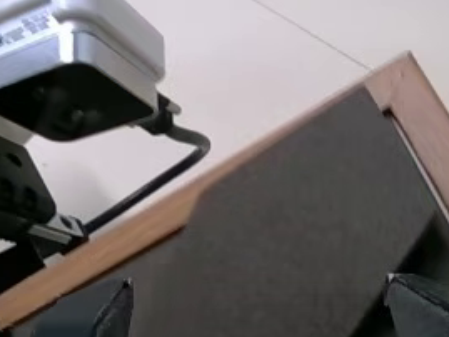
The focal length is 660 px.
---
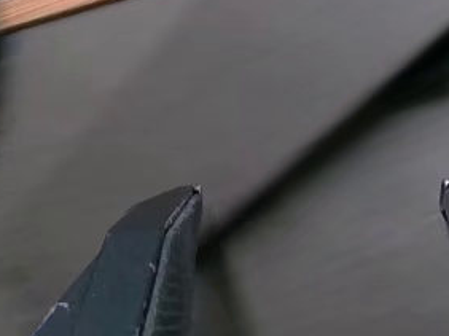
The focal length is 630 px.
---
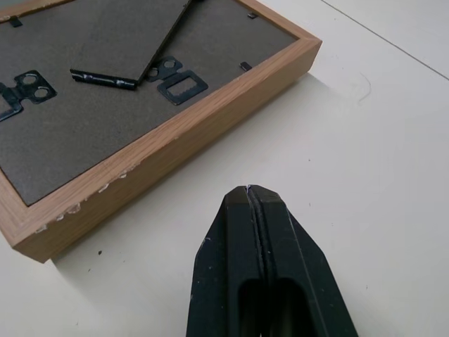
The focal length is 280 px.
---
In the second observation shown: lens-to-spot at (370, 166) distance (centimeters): 11
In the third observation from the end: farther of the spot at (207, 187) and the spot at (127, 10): spot at (127, 10)
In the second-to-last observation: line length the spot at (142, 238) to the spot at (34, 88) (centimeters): 8
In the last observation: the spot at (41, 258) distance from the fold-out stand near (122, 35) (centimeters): 12
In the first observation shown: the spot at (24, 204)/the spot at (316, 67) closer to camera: spot at (24, 204)
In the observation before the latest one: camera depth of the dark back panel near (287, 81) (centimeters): 12
